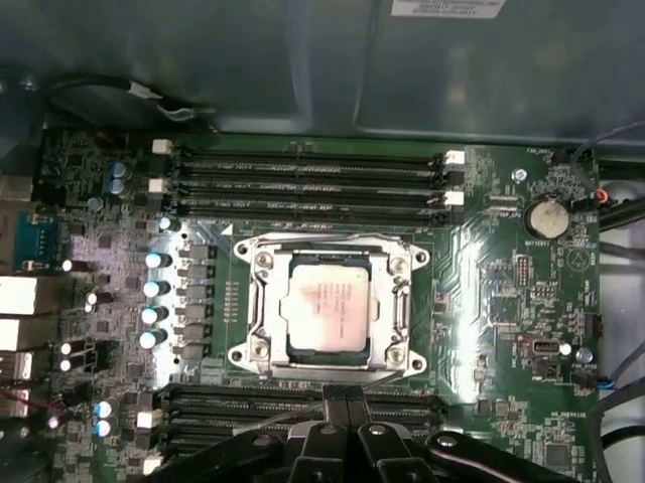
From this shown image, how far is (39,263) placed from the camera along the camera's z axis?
8.23 inches

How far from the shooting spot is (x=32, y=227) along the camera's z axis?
20.5cm

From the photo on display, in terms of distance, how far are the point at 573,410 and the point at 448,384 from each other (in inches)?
2.62

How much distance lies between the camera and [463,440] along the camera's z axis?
106mm

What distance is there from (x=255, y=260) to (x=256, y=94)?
0.081 m

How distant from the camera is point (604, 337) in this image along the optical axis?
221mm

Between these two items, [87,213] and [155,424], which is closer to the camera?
[155,424]

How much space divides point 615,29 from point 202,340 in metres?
0.209

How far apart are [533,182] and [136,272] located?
21.8 cm

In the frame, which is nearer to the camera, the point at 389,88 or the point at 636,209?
the point at 389,88

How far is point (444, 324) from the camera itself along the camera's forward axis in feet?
0.687

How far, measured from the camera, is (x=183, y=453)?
19.6cm

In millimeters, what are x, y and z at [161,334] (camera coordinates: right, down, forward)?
(-83, 47, 209)

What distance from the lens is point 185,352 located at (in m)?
0.203

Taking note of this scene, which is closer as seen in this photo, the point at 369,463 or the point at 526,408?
the point at 369,463

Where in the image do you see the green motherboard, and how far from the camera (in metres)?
(514,272), 0.211 metres

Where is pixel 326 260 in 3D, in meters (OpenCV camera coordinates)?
(0.003, 0.008, 0.208)

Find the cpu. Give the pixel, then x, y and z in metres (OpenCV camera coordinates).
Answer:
[329, 308], at (0.004, 0.032, 0.202)

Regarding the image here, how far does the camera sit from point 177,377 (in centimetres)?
20.9
